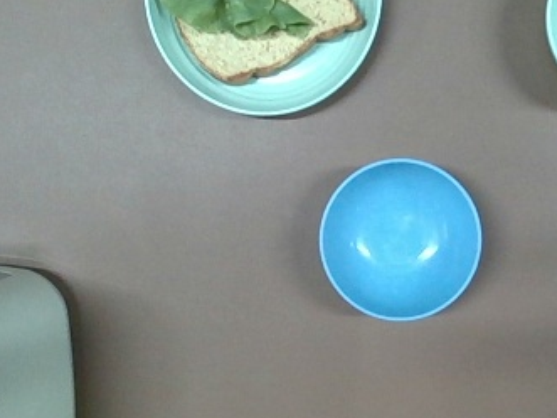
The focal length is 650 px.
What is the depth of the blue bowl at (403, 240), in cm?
55.0
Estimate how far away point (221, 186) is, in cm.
59.2
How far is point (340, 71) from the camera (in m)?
0.558
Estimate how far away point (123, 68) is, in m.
0.575
